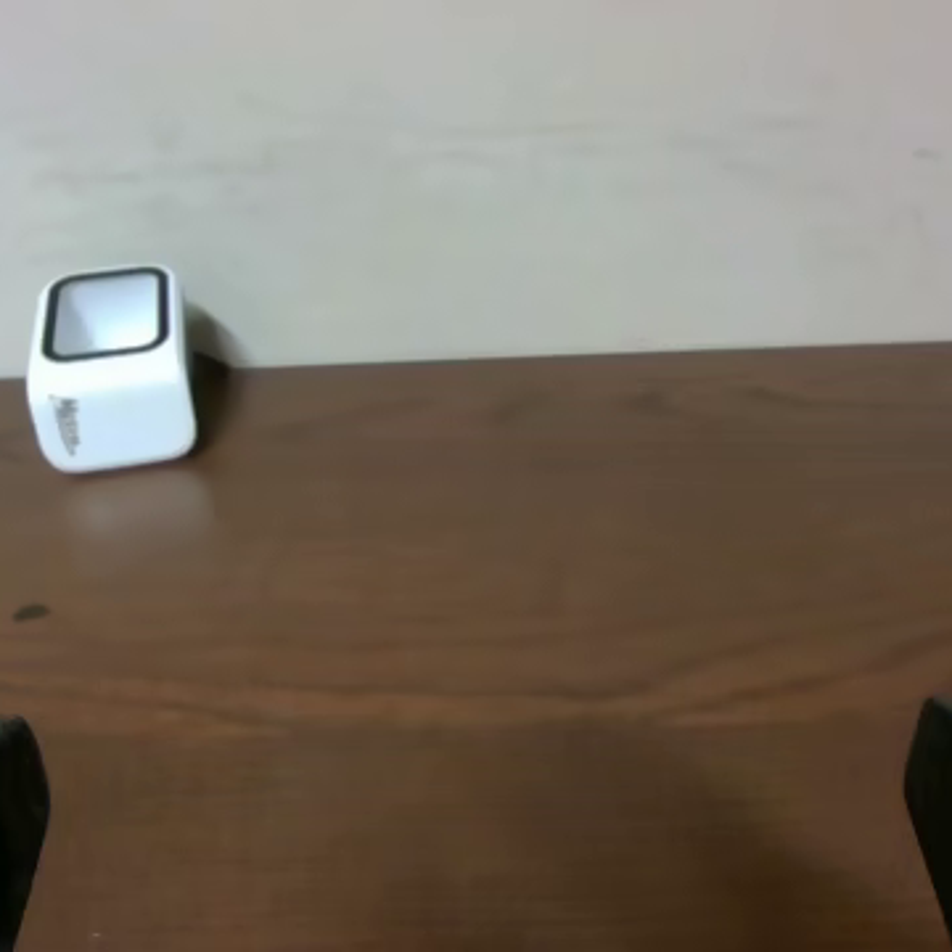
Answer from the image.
Planning a pinch grasp: is the small white box narrower than the 100 mm finger gap? yes
